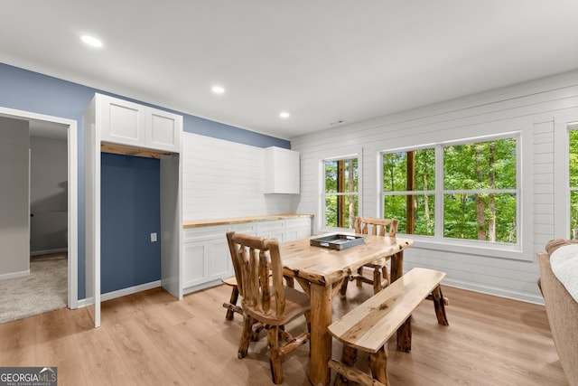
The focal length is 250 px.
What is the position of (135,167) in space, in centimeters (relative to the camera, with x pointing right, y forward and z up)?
(-196, 320, 32)

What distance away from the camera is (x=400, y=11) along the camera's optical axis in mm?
1814

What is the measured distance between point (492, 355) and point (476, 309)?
928mm

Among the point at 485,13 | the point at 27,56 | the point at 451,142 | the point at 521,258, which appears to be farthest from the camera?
the point at 451,142

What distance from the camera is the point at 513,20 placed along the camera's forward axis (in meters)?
1.91

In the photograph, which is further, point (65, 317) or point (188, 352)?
point (65, 317)

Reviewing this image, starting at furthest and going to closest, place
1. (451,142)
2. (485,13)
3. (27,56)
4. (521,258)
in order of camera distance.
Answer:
(451,142)
(521,258)
(27,56)
(485,13)

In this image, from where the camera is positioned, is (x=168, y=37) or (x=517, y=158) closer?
(x=168, y=37)

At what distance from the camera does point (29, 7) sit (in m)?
1.77

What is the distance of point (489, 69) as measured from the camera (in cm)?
263

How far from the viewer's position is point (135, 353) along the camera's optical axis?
6.46 feet

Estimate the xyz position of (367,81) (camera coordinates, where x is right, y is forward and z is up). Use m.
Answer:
(0.91, 2.92, 1.30)

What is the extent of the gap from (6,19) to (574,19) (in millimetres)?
4319

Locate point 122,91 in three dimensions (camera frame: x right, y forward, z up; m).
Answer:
(-2.03, 3.04, 1.23)

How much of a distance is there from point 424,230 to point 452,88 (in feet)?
6.75

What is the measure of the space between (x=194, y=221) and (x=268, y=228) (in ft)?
3.92

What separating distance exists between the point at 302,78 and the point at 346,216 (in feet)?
9.57

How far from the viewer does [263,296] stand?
1.70 metres

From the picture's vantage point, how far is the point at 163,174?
3.33 meters

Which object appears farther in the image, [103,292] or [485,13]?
[103,292]

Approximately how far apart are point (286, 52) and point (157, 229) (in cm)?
273

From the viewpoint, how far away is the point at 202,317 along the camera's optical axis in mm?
2570

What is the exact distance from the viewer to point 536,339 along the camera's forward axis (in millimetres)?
2137
